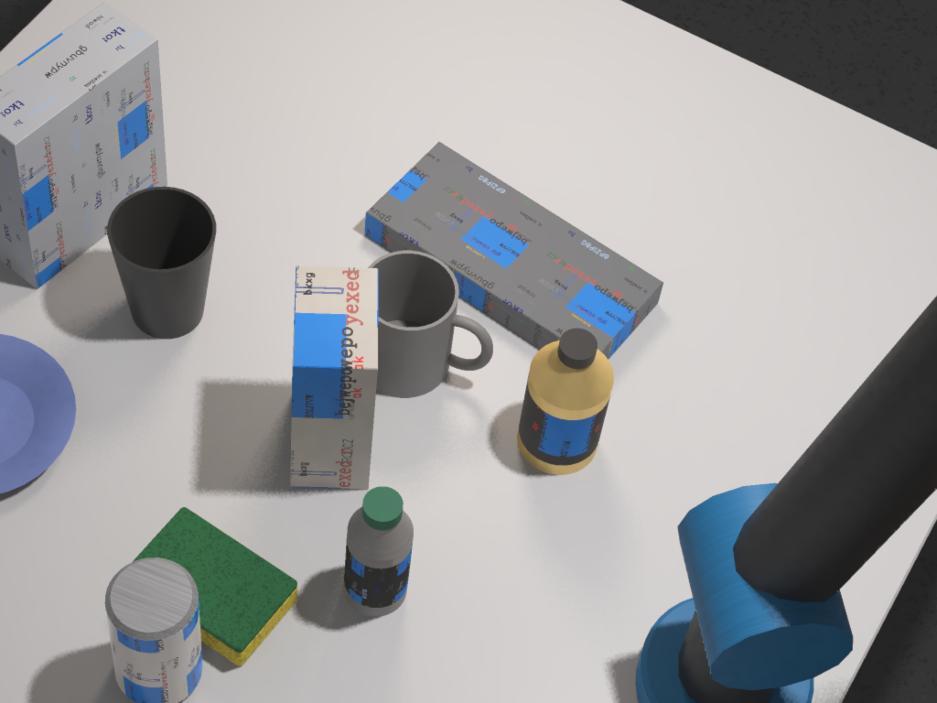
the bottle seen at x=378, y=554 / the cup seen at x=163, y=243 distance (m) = 0.37
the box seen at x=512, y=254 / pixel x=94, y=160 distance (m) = 0.36
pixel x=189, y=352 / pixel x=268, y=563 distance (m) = 0.23
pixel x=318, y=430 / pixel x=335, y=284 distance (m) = 0.12
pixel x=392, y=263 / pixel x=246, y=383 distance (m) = 0.16
